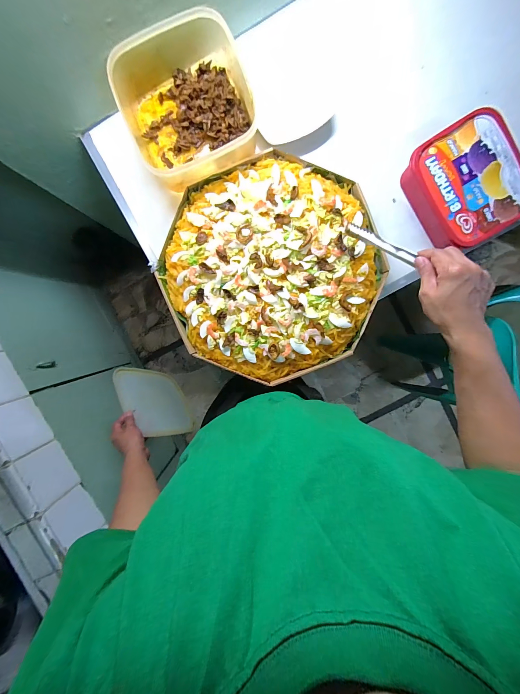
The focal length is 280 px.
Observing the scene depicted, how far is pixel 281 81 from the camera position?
594 millimetres

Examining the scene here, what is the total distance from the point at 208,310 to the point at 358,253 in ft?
0.97

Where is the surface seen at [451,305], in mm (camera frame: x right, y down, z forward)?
(235, -51, 345)

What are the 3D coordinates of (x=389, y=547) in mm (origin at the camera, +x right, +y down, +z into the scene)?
(86, 132, 186)

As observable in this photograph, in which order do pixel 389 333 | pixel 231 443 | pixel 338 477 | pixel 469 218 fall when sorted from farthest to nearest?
pixel 389 333
pixel 469 218
pixel 231 443
pixel 338 477

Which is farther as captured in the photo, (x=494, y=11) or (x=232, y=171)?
(x=494, y=11)

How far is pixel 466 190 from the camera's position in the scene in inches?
19.24

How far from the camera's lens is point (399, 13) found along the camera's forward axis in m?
0.53

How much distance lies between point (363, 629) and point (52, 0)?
30.09 inches

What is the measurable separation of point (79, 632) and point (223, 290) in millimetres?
449

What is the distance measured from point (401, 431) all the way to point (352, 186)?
3.937ft

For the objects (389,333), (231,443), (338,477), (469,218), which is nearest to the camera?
(338,477)

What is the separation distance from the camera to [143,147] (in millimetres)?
518

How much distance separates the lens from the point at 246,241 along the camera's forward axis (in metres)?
0.51

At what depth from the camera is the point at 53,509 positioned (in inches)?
22.27

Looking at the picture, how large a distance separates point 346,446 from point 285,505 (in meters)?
0.07

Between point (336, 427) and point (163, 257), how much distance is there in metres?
0.44

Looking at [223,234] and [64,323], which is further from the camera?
[64,323]

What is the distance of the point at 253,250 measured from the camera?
1.695 feet

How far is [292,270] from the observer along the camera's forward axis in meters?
0.52

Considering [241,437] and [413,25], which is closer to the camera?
[241,437]

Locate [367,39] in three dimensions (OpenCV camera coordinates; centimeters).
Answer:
(21.2, -60.8, 55.6)

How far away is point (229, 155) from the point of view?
526 mm
